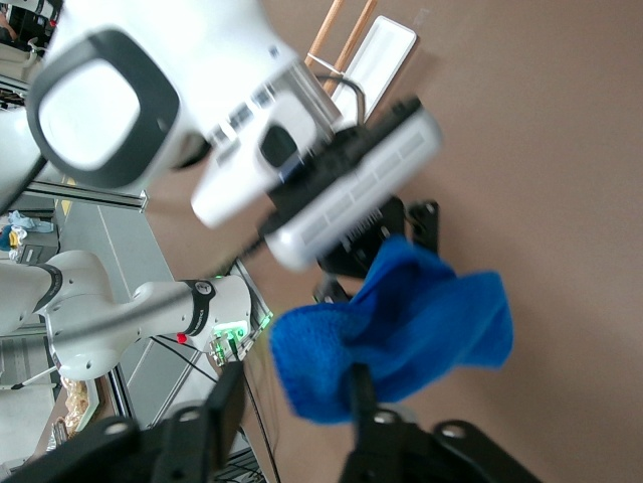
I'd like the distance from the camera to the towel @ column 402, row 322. 0.192 m
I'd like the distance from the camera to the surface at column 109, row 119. 0.238 m
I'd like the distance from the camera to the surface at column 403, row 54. 0.682 m
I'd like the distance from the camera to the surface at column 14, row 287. 0.539 m
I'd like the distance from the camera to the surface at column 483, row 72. 0.590 m
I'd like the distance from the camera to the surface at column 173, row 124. 0.251 m
